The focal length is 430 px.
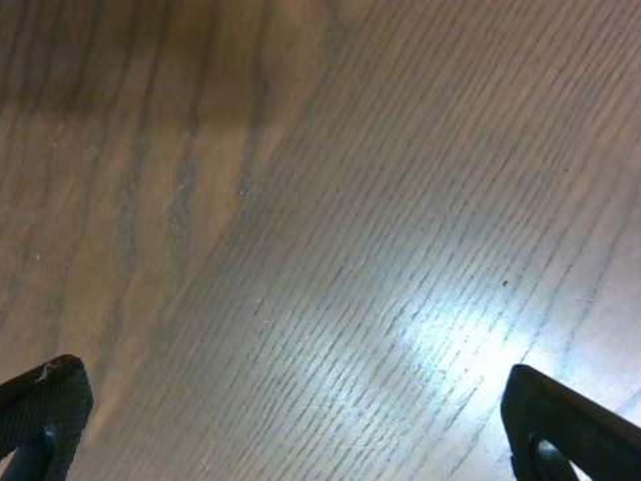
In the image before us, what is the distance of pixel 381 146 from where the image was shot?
0.588 feet

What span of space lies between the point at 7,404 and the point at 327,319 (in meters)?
0.139

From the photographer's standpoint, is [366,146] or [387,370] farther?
[387,370]

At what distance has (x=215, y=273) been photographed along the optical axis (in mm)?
185

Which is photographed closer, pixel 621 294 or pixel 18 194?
pixel 18 194

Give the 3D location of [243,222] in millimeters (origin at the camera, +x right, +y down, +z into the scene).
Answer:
(-33, -8, 181)

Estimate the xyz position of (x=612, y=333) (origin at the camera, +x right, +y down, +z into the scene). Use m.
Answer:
(0.138, 0.044, 0.214)

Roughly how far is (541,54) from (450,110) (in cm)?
4.1

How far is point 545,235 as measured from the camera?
0.197 metres

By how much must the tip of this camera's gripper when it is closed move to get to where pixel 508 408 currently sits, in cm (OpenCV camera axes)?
(4.7, 0.1, 0.0)

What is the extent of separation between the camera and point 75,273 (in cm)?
17.8

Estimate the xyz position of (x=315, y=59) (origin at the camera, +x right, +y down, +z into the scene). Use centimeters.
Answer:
(-0.2, -7.0, 16.8)

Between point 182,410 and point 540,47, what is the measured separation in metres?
0.220

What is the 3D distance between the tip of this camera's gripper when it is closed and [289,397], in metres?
0.117

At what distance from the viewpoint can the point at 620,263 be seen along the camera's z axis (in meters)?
0.204

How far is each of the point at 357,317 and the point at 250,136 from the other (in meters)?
0.092

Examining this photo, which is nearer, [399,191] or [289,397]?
[399,191]

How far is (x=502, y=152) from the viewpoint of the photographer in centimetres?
18.5

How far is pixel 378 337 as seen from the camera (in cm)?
20.1

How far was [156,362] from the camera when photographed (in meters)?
0.193

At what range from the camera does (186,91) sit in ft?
0.541

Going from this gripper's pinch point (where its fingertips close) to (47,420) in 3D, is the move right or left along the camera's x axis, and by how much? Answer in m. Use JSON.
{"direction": "left", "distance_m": 0.045}

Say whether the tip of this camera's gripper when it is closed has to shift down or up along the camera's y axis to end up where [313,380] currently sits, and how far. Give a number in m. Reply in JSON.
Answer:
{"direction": "down", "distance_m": 0.031}

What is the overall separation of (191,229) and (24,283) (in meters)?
0.077

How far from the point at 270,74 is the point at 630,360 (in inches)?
8.47
